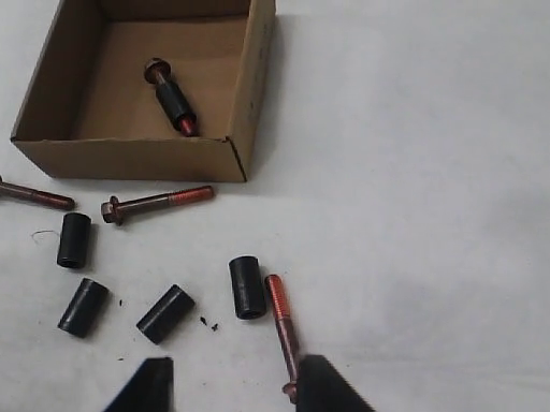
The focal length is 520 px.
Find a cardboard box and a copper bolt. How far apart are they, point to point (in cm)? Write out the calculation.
Cardboard box: at (92, 122), depth ≈ 39.3 cm
Copper bolt: at (274, 284), depth ≈ 30.6 cm
Difference in the image plane ≈ 17.0 cm
Depth difference = 39.3 - 30.6 = 8.7 cm
Straight-line distance = √(difference in the image plane² + depth difference²) = √(17.0² + 8.7²) = 19.1 cm
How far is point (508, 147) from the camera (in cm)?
32.0
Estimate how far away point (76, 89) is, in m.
0.398
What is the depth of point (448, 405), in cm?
27.1
